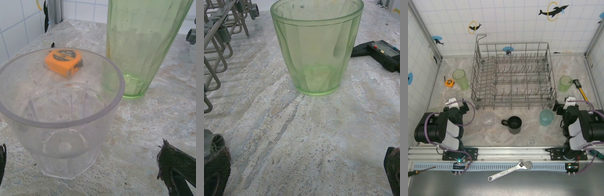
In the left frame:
How should the jaws travel relative to themselves to get to the tall green tumbler seen at (145, 45), in centimeters? A rough figure will do. Reply in plain English. Answer: 6 cm to the right, 5 cm up and 10 cm forward.
If the end effector travels 13 cm straight along where it's pointed, does it stop short of the orange tape measure seen at (64, 62)? Return a boolean. Answer: false
sideways and vertical correction to aim the gripper at the orange tape measure seen at (64, 62), in centimeters? A rough figure will do. Reply in plain English. Answer: Needs 2 cm to the left and 4 cm up to point at the orange tape measure seen at (64, 62).
